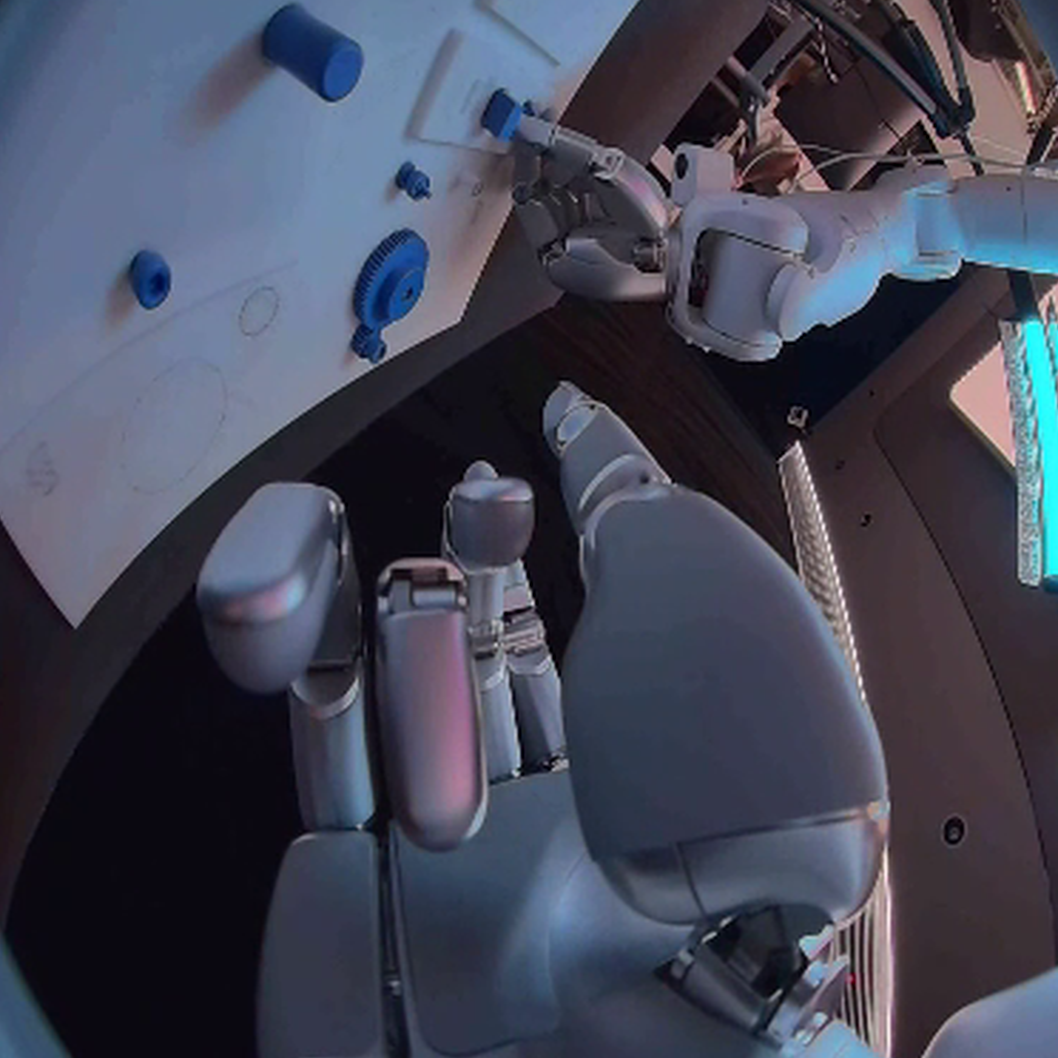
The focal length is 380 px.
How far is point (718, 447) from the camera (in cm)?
212.0
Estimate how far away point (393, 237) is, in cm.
19.5
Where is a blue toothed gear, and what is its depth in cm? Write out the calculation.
Location: (388, 288)
Edge pixels: (355, 353), (415, 233)
Apparent span = sqrt((415 - 355)^2 + (353 - 233)^2) = 134 px
True span ≈ 7.9 cm
Depth = focal length * true span / apparent span = 380 * 7.9 / 134 = 22.4 cm
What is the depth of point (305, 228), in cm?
13.2
